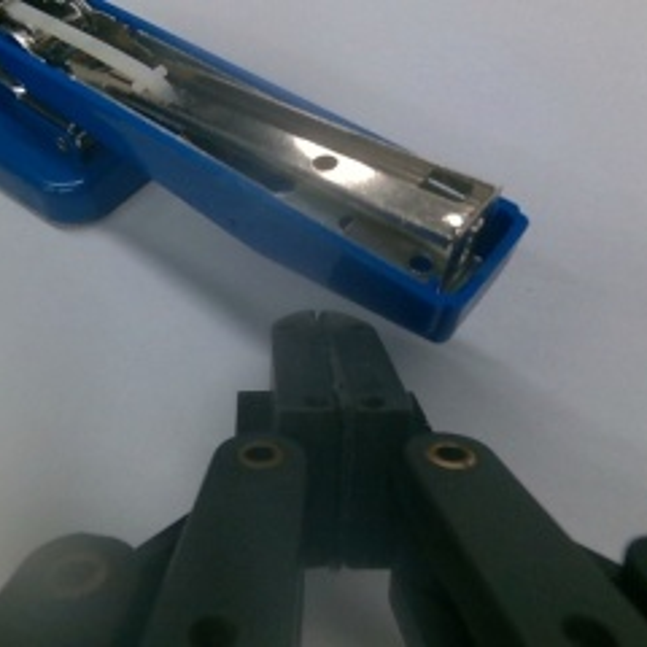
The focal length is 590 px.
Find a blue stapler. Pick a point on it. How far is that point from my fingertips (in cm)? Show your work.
Where the fingertips would meet: pixel (312, 356), depth ~ 11.2 cm
Blue stapler: pixel (79, 103), depth ~ 11.7 cm
Forward = object depth - fingertip depth = 11.7 - 11.2 = 0.5 cm
Right of the fingertips ~ -4.6 cm
Down from the fingertips ~ -5.0 cm
Straight-line distance = sqrt(forward**2 + right**2 + down**2) = sqrt(0.5**2 + (-4.6)**2 + (-5.0)**2) = 6.8 cm
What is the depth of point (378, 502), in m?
0.075
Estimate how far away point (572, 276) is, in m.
0.129
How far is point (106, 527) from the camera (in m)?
0.101
